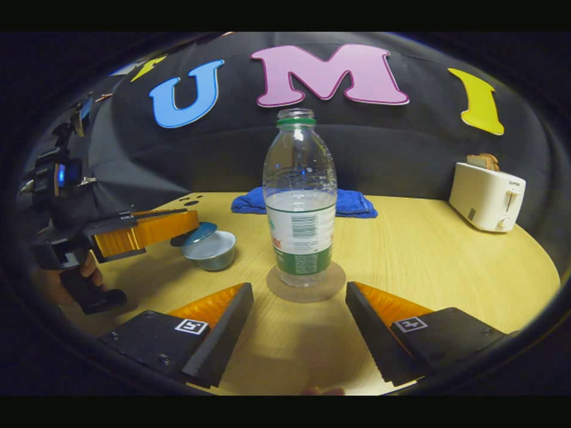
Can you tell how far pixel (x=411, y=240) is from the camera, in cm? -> 29.6 centimeters
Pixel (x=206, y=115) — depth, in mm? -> 493 millimeters
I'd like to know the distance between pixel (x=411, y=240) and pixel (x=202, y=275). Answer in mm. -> 371 millimeters
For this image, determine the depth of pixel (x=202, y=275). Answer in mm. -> 257 millimeters
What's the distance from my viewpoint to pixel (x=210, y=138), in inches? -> 21.3 inches
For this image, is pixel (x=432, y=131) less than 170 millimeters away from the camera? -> No
